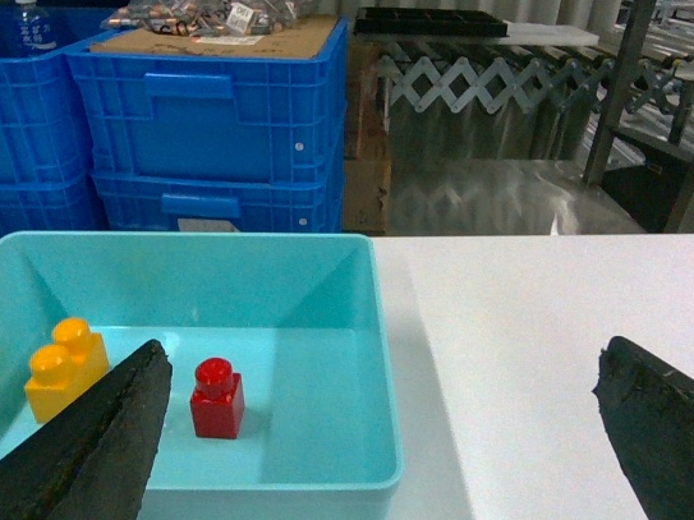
From the image, the width of the red block is estimated at 0.037 meters.
Of the blue crate at (168, 116) and the blue box at (285, 305), nearest the camera position is the blue box.
The range from the camera to the red block is 0.356 meters.
The direct distance between the blue box at (285, 305) and the blue crate at (168, 116) works out to 0.304 meters.
